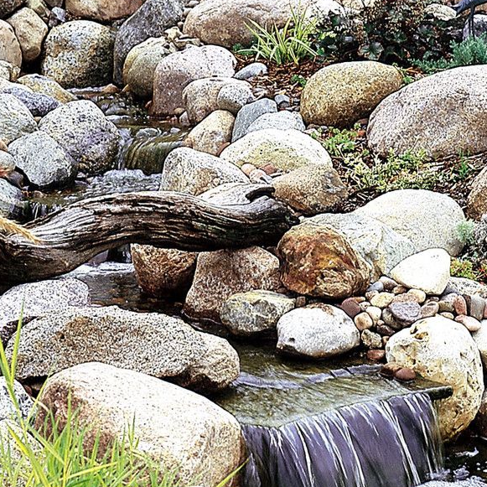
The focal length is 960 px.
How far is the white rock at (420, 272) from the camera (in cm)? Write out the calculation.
Opposite edges: (390, 273), (450, 273)
Real span ≈ 35.4 cm
Span in pixels = 450 - 390 = 60 px
Depth = focal length × real span / span in pixels = 960 × 35.4 / 60 = 566.4 cm
